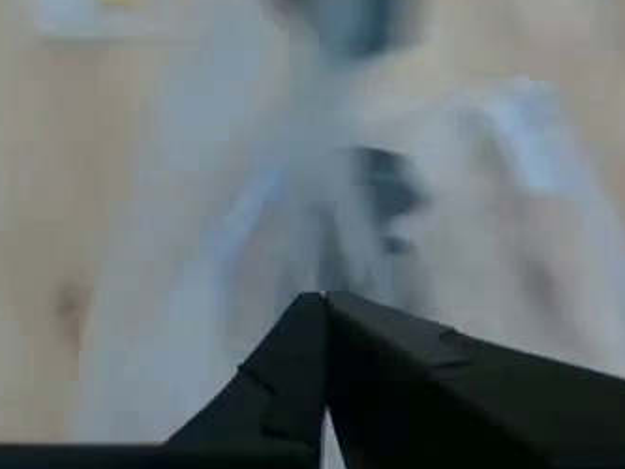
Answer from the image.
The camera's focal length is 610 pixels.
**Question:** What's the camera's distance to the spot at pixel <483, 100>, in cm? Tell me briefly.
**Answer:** The estimated depth of the spot at pixel <483, 100> from the camera is 29 cm.

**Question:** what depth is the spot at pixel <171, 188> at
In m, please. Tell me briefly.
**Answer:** The spot at pixel <171, 188> appears at a camera distance of 0.23 m.

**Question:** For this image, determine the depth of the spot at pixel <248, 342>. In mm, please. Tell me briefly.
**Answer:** The distance from the camera to the spot at pixel <248, 342> is 220 mm.

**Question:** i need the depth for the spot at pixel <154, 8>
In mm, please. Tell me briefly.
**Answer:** The estimated depth of the spot at pixel <154, 8> from the camera is 251 mm.

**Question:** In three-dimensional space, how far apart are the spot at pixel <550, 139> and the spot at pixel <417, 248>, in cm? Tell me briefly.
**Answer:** Going straight from the spot at pixel <550, 139> to the spot at pixel <417, 248> covers 9 cm.

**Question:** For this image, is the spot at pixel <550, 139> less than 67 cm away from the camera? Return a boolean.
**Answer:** true

